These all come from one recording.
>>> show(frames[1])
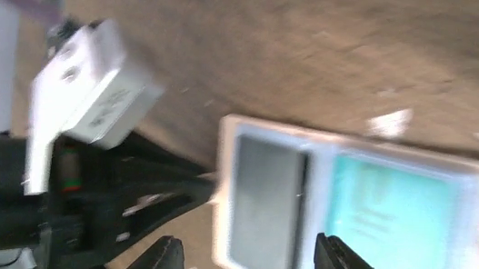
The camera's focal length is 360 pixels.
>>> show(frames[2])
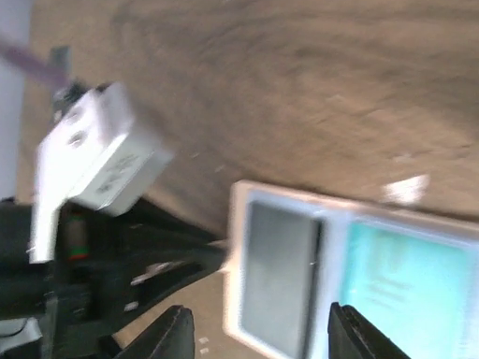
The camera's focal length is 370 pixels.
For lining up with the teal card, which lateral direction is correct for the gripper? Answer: Right.
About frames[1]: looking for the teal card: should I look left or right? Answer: Right.
